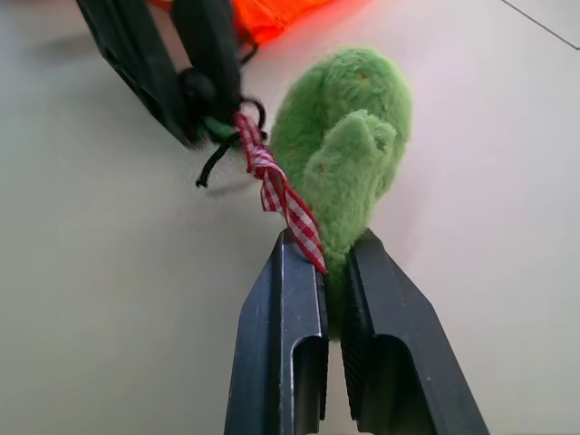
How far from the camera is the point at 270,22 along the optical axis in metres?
0.17

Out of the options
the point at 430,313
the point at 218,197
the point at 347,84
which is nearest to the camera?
the point at 430,313

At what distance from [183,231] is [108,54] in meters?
0.06

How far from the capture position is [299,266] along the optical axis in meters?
0.07

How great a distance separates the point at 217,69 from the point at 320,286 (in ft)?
0.27

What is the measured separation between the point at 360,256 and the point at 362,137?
2.4cm

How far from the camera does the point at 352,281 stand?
6.7cm

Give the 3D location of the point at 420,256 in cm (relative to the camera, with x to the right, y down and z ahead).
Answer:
(4.3, 1.2, 11.4)

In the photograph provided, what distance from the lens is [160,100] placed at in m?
0.11

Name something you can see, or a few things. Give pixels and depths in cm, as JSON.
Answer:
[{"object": "green plush", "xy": [349, 144], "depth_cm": 7.3}]

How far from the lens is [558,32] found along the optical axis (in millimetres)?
242

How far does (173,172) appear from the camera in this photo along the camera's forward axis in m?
0.12

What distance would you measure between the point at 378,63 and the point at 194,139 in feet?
0.21

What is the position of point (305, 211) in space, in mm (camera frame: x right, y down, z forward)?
(4, -1, 76)

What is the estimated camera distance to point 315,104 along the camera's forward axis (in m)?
0.10

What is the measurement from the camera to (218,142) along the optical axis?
121 mm

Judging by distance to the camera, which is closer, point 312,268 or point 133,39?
point 312,268

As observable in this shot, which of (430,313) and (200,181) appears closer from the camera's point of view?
(430,313)
